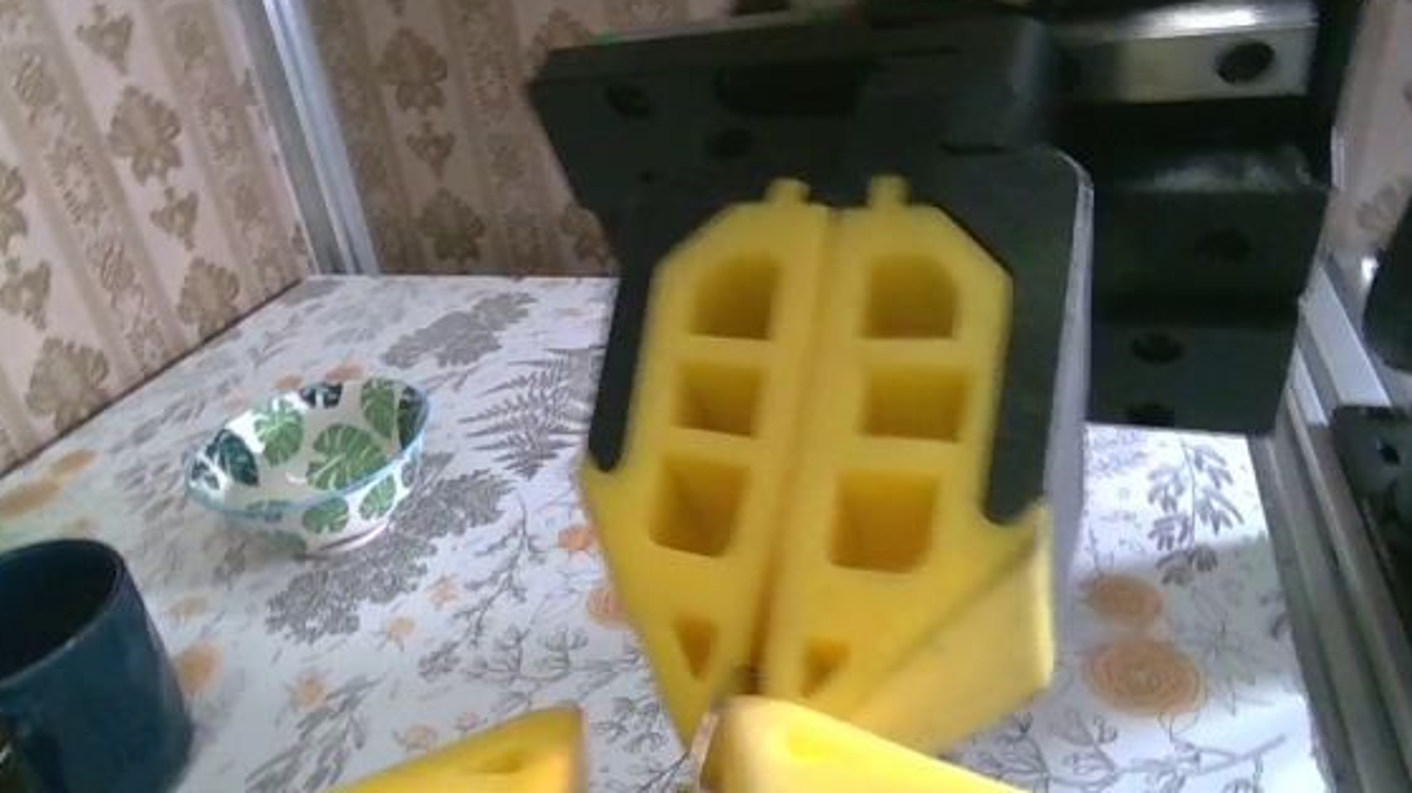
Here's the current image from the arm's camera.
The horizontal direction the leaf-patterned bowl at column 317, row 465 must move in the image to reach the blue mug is left.
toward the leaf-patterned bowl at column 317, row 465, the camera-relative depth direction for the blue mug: farther
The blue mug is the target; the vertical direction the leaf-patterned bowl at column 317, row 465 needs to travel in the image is down.
